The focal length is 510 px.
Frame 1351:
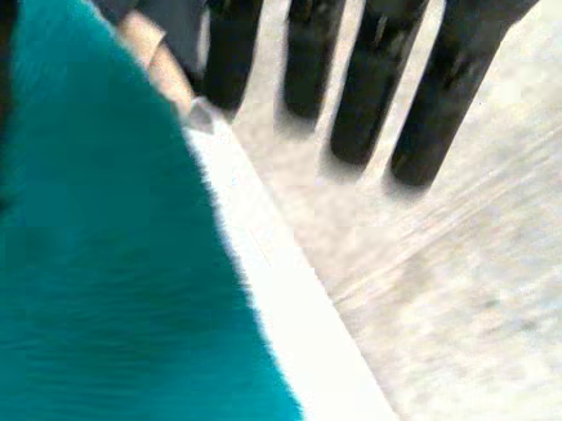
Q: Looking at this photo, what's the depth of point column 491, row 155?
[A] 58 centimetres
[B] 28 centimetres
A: A
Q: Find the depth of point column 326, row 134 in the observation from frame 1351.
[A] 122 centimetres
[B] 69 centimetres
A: B
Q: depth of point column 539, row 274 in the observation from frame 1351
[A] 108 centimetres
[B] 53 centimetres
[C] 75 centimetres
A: B
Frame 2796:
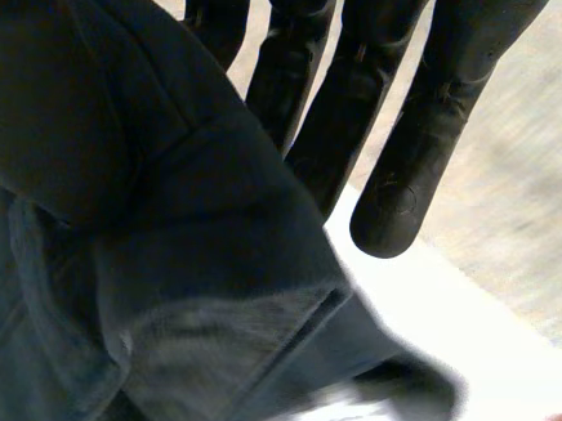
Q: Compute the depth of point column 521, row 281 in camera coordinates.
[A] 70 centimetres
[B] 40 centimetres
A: A
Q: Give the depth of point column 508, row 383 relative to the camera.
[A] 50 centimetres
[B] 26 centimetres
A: A
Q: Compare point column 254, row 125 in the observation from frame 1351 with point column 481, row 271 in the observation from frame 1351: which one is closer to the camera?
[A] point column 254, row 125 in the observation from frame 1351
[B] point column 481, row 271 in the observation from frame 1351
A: B
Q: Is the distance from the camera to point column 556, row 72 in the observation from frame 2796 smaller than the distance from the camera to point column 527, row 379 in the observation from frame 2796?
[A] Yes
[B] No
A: B
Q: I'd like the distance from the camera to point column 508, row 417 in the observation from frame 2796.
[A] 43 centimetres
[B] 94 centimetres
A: A
